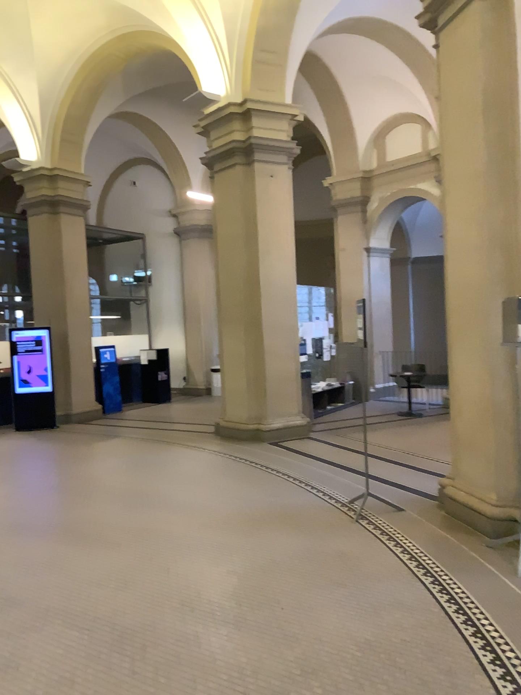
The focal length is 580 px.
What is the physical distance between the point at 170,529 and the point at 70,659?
1.74m

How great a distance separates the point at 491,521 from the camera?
4.23m

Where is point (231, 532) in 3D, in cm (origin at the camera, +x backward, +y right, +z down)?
(-447, -22, 149)

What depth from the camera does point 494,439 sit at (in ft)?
14.0

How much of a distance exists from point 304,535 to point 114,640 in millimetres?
1736

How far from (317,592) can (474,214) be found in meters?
2.88

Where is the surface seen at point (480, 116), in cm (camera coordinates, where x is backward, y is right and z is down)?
(-422, 162, -163)

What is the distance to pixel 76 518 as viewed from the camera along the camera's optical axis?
4906 millimetres

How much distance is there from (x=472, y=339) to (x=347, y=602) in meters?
2.19

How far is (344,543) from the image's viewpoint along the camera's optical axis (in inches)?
164

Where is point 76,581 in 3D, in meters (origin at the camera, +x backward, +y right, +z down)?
(-3.73, -1.18, 1.56)

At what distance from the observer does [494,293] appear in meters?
4.23

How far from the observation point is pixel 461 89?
14.5ft

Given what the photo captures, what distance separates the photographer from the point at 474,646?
2820mm

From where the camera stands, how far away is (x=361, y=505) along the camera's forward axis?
4938 millimetres

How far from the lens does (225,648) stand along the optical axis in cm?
290
